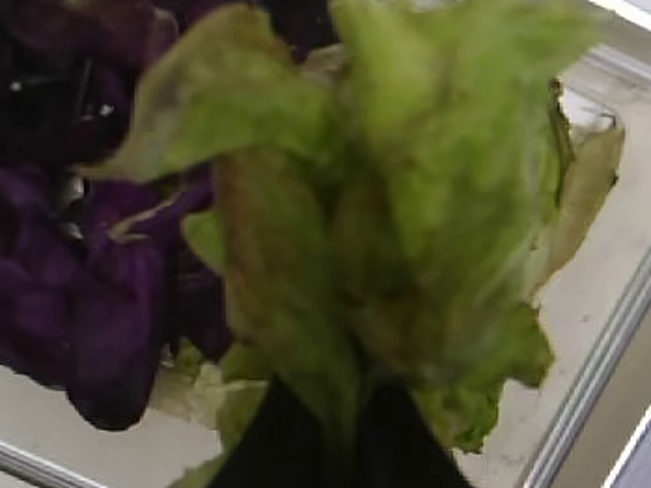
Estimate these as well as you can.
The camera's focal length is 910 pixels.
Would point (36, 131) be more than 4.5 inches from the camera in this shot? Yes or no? Yes.
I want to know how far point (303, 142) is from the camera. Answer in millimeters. Approximately 106 millimeters.
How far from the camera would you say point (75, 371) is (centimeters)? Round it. Approximately 23 centimeters.
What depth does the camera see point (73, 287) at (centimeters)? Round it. Approximately 22 centimeters.
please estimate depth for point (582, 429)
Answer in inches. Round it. Approximately 10 inches.
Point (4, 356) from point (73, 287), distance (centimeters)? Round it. Approximately 2 centimeters.
